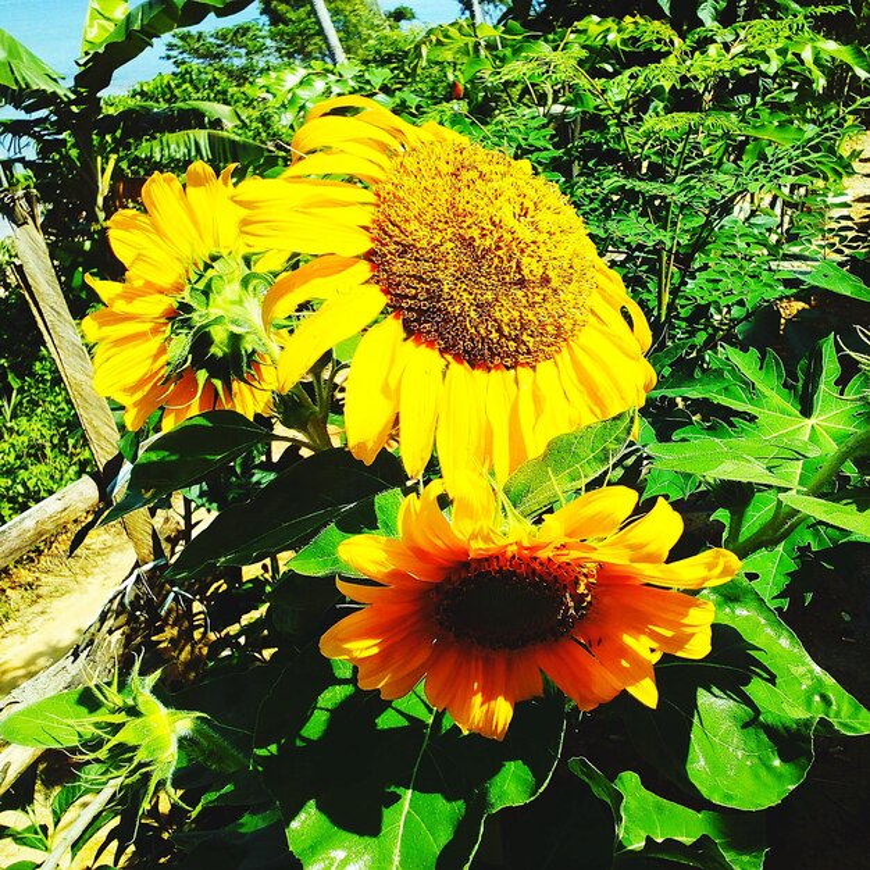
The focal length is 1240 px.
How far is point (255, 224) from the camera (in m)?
0.486
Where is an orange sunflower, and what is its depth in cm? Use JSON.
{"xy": [524, 602], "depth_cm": 47.9}
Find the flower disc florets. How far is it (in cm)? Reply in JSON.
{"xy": [481, 255], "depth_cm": 49.6}
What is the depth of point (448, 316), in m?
0.490
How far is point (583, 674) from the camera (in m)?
0.476
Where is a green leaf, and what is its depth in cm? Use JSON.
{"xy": [286, 512], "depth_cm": 54.4}
